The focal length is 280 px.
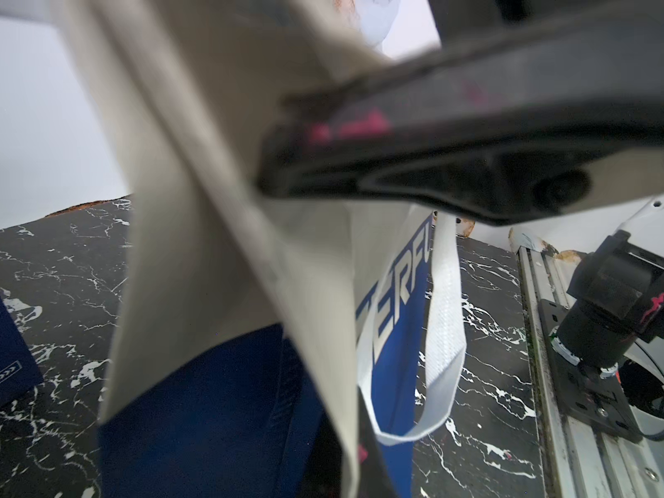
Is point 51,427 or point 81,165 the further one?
point 81,165

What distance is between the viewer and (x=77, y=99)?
45.7 cm

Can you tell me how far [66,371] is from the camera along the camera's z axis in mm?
259

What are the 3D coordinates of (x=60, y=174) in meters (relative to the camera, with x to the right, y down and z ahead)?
(-0.437, -0.112, 0.470)

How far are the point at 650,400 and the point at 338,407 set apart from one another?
455mm

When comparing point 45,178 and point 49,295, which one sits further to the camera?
point 45,178

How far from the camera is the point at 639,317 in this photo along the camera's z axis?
0.860ft

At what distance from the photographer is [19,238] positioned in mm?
399

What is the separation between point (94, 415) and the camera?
234 millimetres

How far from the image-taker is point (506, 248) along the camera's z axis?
0.617 m

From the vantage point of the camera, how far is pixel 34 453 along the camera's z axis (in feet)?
0.687

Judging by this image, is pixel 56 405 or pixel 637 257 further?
pixel 637 257

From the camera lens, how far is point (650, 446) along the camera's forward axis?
10.40 inches

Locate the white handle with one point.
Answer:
(444, 344)

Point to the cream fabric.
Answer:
[224,216]

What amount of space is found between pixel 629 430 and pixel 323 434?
1.271 feet

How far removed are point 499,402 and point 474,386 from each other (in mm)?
26

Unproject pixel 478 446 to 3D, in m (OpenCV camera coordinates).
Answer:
(0.133, 0.167, 0.247)

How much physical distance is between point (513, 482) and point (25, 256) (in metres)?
0.582
